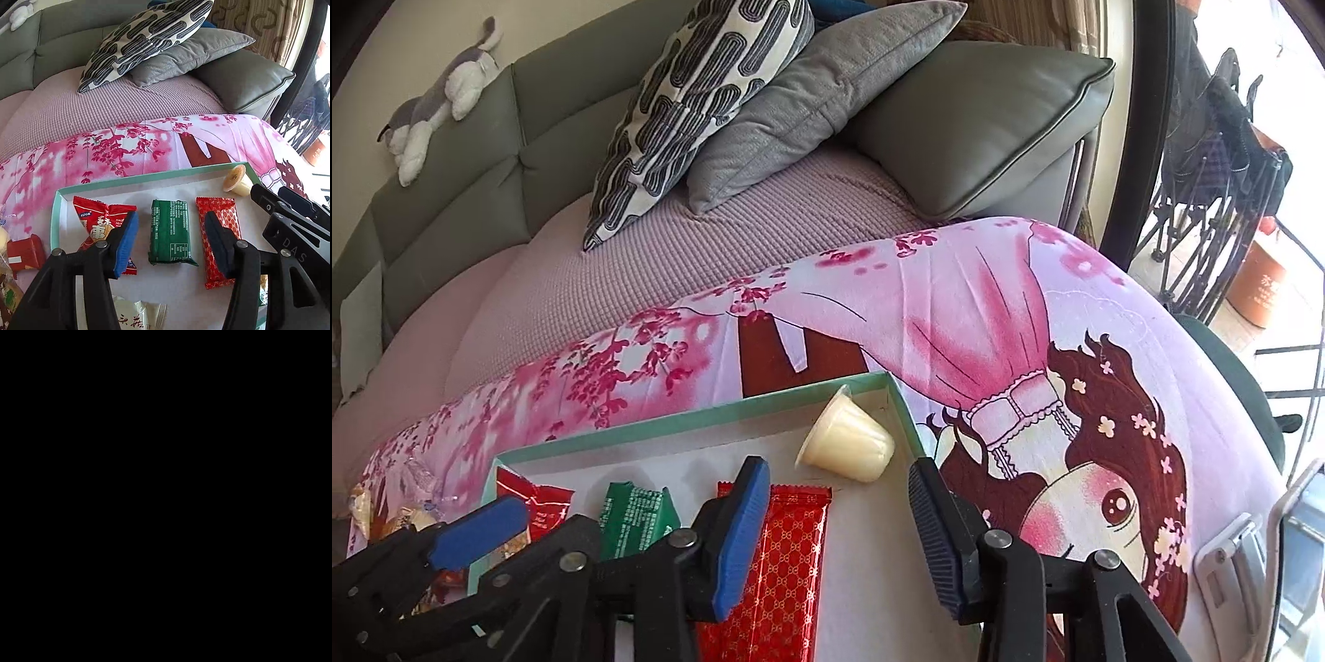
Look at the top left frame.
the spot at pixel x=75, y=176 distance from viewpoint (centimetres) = 21
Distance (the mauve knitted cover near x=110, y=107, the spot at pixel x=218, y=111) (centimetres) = 28
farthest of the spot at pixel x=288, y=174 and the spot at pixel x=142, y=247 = spot at pixel x=288, y=174
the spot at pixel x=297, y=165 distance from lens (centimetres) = 28
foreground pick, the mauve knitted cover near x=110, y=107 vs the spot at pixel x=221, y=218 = spot at pixel x=221, y=218
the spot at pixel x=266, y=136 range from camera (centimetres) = 33
